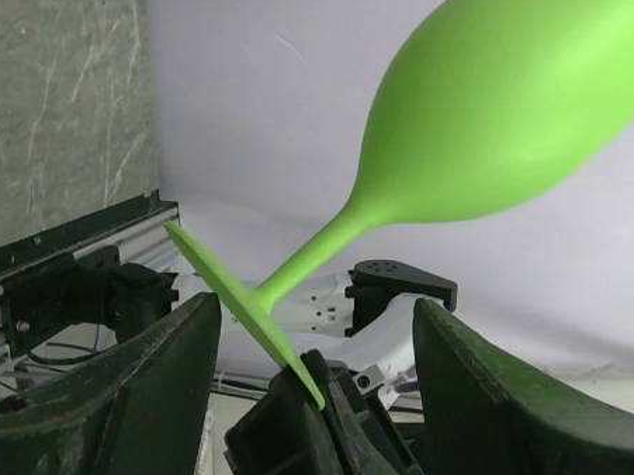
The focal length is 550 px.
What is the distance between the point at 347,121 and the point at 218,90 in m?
0.205

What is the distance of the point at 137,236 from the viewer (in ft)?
2.595

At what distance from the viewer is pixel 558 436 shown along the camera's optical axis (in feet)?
0.206

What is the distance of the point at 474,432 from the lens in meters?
0.094

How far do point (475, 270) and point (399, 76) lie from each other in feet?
2.377

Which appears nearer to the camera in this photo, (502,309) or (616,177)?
(616,177)

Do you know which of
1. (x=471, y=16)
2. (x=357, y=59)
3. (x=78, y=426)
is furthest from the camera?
(x=357, y=59)

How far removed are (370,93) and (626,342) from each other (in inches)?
21.94

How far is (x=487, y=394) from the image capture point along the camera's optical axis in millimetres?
87

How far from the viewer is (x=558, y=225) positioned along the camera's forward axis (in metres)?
0.815

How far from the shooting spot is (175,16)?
81.7 centimetres

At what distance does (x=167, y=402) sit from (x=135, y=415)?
0.051 feet

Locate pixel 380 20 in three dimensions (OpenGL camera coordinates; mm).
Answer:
(89, 304, -761)

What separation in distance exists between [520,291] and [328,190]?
34.0 cm

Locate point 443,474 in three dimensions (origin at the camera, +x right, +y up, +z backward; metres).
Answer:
(0.027, -0.050, -0.116)

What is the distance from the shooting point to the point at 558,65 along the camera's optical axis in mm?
167

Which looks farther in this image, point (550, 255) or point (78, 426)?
point (550, 255)

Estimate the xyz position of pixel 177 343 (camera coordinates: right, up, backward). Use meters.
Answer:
(-0.027, -0.020, -0.106)

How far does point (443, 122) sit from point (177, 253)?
0.806 m

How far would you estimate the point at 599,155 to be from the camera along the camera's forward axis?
0.772 metres

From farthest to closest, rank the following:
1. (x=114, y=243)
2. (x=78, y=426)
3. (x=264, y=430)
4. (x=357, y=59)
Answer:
(x=357, y=59)
(x=114, y=243)
(x=264, y=430)
(x=78, y=426)

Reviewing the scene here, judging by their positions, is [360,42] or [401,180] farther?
[360,42]

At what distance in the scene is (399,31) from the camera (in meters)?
0.760
